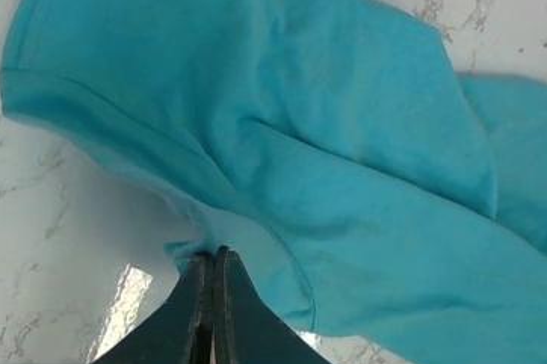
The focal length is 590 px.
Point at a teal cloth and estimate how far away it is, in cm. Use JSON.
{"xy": [478, 224], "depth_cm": 35.8}
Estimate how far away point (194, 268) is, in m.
0.13
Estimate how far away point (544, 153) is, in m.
0.40
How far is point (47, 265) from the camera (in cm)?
30.3
